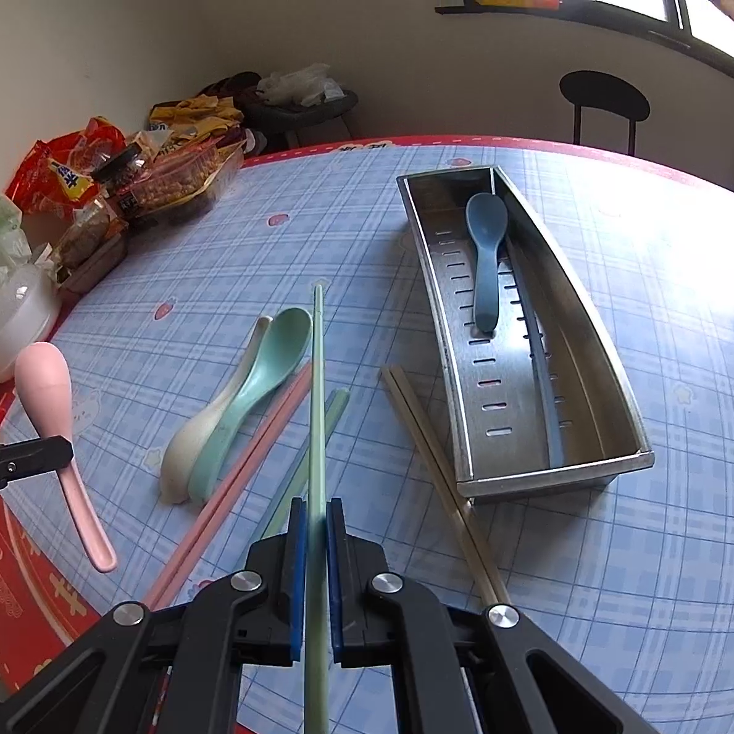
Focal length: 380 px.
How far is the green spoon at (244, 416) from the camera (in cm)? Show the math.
Actual size ≈ 14.9 cm
Opposite edges: (197, 504), (303, 308)
Size in pixels = √((303 - 197)² + (504 - 308)²) = 223 px
Distance = focal length × actual size / size in pixels = 380 × 14.9 / 223 = 25.4 cm
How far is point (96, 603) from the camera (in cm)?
21.8
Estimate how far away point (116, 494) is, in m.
0.262
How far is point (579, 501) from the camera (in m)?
0.157
